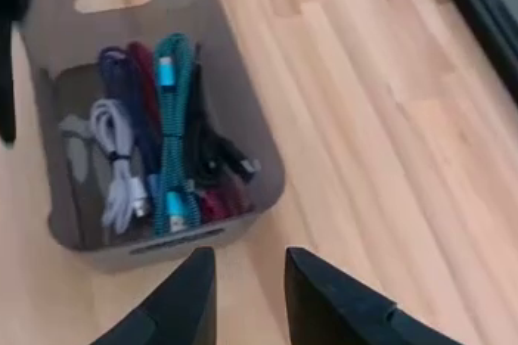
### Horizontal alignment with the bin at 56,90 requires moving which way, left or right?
left

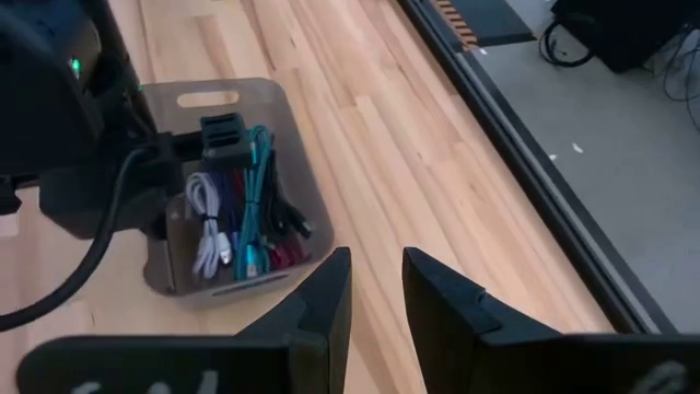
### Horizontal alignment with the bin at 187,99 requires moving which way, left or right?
left

